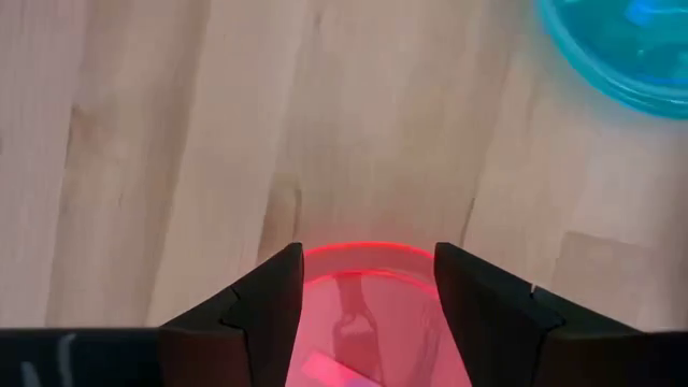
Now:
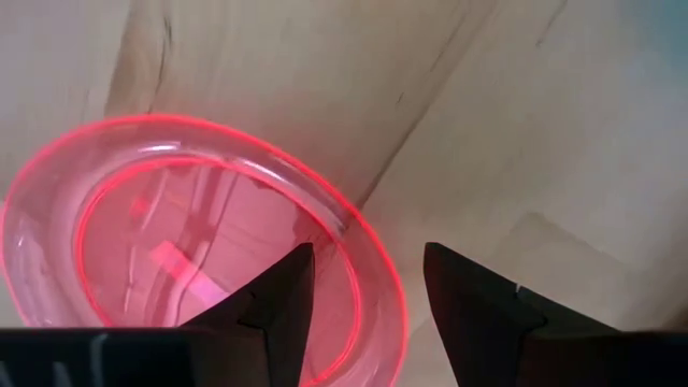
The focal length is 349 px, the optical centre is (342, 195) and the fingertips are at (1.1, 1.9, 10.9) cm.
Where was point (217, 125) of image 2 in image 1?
[339, 244]
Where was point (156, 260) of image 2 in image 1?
[309, 373]
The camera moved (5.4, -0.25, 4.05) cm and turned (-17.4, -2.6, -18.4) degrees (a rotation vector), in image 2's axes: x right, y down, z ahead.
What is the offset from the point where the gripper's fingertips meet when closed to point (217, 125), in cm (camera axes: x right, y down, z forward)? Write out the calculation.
Same point in image 1: (339, 244)
Lens distortion: small
Without the rotation = (339, 244) rotated by (17.4, 2.6, 18.4) degrees = (356, 138)
Disparity in x = 356 - 217 = 139 px
Pixels from centre = 356 - 342 = 14 px
Depth = (focal length · move right - pixels from centre · move ahead) / disparity = (349 · 5.4 - 14 · 4.05) / 139 = (1884.6 - 56.7) / 139 = 1827.9 / 139 = 13.2 cm
Right of the camera = (x - centre x) · depth / focal length = (217 - 342) · 13.2 / 349 = -4.7 cm
Down from the camera = (y - centre y) · depth / focal length = (125 - 195) · 13.2 / 349 = -2.6 cm
Offset = (right, down, depth) - fingertips = (-4.7, -2.6, 13.2) - (1.1, 1.9, 10.9) = (-5.8, -4.5, 2.3) cm
Between the fingers? no
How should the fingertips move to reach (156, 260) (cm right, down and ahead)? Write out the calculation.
Same point in image 1: (309, 373)
Lens distortion: small
Without the rotation = (309, 373) rotated by (17.4, 2.6, 18.4) degrees = (294, 241)
Disparity in x = 294 - 156 = 138 px
Pixels from centre = 294 - 342 = -48 px
Depth = (focal length · move right - pixels from centre · move ahead) / disparity = (349 · 5.4 - (-48) · 4.05) / 138 = (1884.6 - (-194.4)) / 138 = 2079 / 138 = 15.1 cm
Right of the camera = (x - centre x) · depth / focal length = (156 - 342) · 15.1 / 349 = -8.0 cm
Down from the camera = (y - centre y) · depth / focal length = (260 - 195) · 15.1 / 349 = 2.8 cm
Offset = (right, down, depth) - fingertips = (-8.0, 2.8, 15.1) - (1.1, 1.9, 10.9) = (-9.1, 0.9, 4.2) cm
Between the fingers? no
